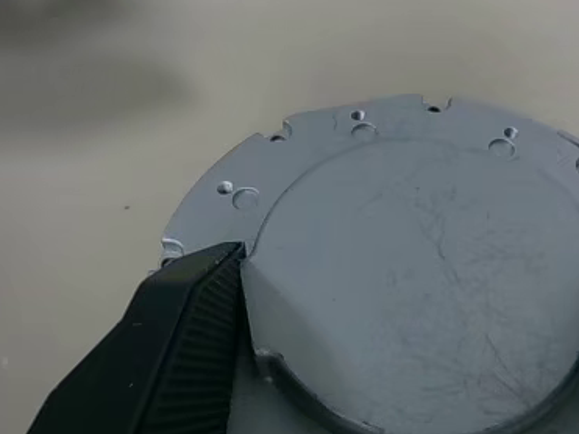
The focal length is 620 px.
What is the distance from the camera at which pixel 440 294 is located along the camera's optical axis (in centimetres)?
9.1

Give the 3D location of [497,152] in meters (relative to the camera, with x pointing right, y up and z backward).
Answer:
(0.038, 0.012, -0.108)

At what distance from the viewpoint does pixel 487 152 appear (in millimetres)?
104

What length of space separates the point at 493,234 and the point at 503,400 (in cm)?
2.6

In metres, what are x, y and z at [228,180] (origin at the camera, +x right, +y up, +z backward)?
(-0.011, 0.007, -0.110)

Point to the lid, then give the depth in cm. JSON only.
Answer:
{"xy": [428, 273], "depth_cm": 9.3}

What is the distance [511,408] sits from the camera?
0.268 feet

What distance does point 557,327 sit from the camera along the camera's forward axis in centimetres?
8.7

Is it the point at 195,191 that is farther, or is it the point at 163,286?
the point at 195,191

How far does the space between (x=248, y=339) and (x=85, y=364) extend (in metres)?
0.032

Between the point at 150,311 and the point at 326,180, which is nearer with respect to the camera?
the point at 150,311

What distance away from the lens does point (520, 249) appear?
9.4 cm

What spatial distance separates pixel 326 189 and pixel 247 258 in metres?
0.017

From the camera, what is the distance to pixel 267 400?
3.56 inches

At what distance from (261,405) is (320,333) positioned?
0.044ft

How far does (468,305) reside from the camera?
0.295 feet

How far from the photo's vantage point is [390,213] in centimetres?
9.9
